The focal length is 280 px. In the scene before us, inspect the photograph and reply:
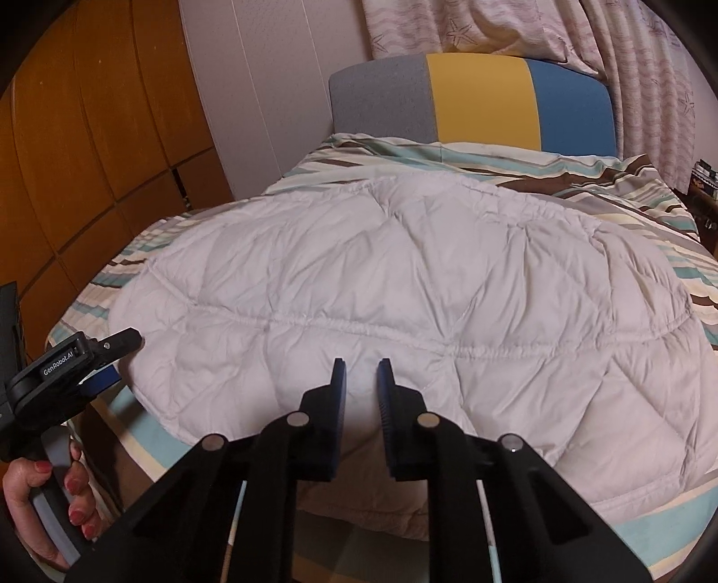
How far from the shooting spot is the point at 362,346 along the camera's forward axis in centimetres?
12.7

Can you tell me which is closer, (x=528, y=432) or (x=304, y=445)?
(x=304, y=445)

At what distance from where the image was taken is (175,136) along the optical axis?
1085 millimetres

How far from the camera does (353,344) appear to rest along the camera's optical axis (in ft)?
0.419

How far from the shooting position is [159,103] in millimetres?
905

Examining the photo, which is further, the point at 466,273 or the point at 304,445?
the point at 466,273

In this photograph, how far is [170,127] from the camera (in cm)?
103.0

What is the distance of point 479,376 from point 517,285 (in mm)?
56

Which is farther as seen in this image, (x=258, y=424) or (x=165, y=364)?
(x=165, y=364)

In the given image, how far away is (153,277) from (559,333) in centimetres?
31.0

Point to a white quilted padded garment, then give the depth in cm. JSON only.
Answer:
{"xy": [404, 292], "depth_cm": 13.8}

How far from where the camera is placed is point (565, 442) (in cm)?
8.8

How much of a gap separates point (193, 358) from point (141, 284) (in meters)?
0.122

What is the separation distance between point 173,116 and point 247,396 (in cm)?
170.9

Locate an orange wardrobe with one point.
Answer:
(90, 134)

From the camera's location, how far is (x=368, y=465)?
0.102 metres

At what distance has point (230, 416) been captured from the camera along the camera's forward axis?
12.1 centimetres

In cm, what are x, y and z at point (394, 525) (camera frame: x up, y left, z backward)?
(-9.9, -1.6, -9.0)

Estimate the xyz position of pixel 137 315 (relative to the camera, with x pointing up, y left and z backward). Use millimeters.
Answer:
(-13, 185, -177)
